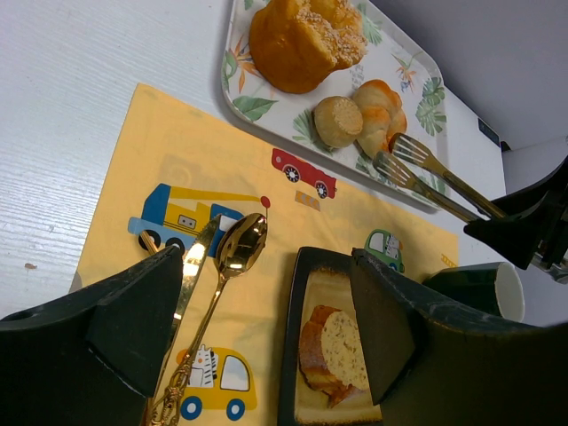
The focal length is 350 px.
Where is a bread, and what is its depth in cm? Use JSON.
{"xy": [303, 40], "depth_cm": 35.3}
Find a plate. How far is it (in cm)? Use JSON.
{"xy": [395, 59], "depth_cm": 59.5}
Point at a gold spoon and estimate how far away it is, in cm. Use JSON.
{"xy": [240, 248], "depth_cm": 32.0}
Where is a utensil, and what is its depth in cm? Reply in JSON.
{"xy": [405, 146], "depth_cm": 44.7}
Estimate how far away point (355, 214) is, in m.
0.462
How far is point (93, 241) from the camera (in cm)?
27.1
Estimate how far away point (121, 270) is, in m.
0.279
